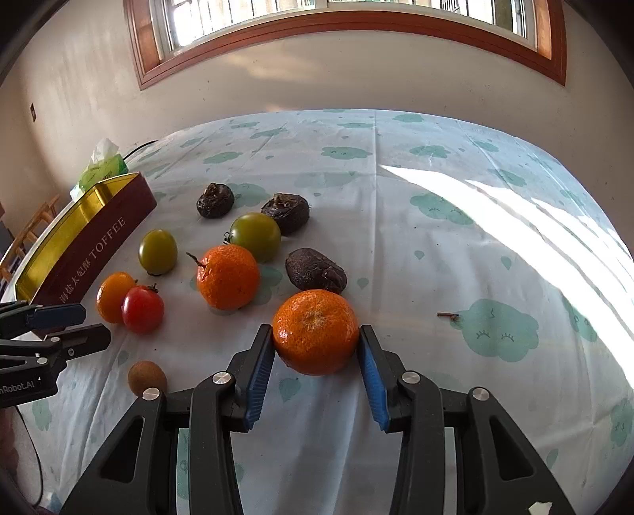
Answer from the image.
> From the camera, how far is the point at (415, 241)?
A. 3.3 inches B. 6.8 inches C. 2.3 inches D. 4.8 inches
B
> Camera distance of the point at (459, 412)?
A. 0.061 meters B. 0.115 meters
A
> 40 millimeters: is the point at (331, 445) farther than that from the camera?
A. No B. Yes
B
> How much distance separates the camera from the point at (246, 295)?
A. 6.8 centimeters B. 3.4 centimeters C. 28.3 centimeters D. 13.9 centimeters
D
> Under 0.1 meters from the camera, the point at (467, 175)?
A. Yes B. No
B
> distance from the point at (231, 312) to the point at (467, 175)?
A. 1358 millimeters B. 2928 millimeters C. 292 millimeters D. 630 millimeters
C
